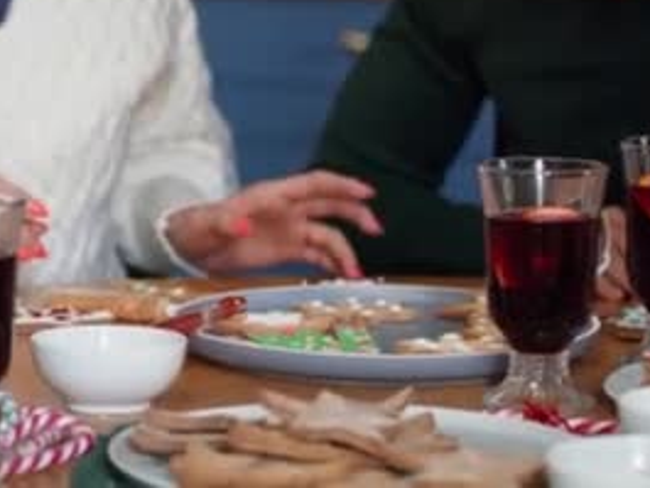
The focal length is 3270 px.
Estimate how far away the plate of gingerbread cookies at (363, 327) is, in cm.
213.5
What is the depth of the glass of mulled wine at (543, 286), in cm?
196.6
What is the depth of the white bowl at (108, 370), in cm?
191.1
